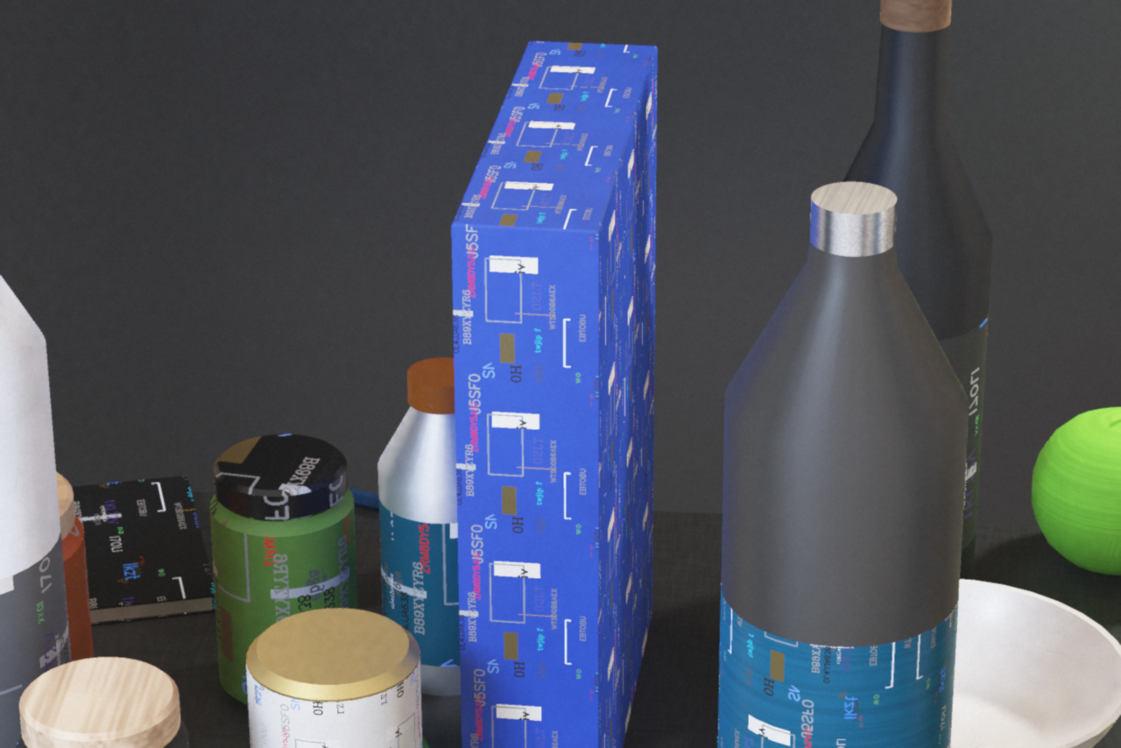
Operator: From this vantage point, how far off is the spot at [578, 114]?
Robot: approximately 131cm
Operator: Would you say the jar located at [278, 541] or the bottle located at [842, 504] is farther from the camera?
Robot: the jar
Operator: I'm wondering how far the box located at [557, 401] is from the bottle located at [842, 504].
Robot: approximately 14cm
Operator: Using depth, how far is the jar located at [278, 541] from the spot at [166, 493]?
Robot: approximately 22cm
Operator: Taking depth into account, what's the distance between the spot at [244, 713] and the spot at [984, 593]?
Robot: approximately 33cm
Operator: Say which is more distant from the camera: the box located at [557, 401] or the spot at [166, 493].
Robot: the spot at [166, 493]
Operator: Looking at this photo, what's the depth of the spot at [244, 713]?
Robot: approximately 143cm
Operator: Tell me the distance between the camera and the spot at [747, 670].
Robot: approximately 120cm
